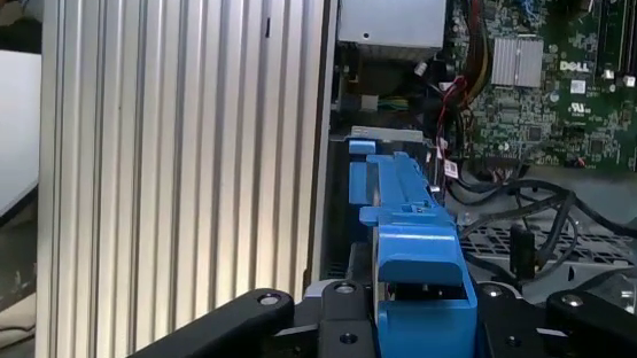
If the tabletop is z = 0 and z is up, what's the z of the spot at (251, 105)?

~0.0 in

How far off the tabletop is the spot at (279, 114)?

~0.0 in

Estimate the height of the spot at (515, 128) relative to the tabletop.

~1.1 in

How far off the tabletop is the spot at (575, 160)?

~1.1 in

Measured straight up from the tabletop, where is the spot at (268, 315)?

~14.0 in

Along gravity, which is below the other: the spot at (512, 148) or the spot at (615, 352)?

the spot at (512, 148)

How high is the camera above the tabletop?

~17.9 in

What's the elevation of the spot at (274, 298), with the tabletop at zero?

~13.8 in

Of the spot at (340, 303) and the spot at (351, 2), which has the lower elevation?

the spot at (351, 2)

